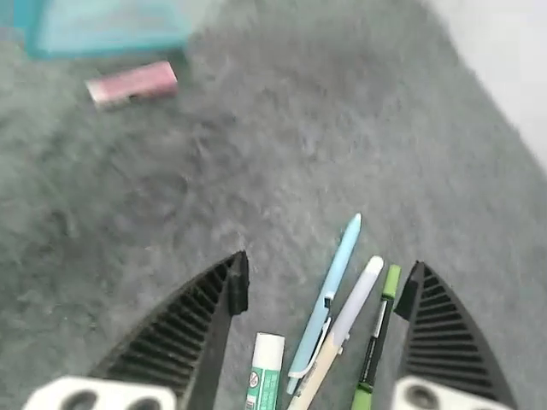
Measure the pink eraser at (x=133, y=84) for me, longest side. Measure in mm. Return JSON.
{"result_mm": 63}
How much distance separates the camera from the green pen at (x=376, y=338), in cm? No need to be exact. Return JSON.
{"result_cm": 30}
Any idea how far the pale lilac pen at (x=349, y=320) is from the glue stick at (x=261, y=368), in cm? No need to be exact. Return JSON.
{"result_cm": 7}
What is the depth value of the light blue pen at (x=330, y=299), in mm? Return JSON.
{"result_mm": 291}
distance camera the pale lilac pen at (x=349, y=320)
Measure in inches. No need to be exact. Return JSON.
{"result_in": 11}
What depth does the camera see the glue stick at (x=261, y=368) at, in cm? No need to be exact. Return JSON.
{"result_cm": 26}
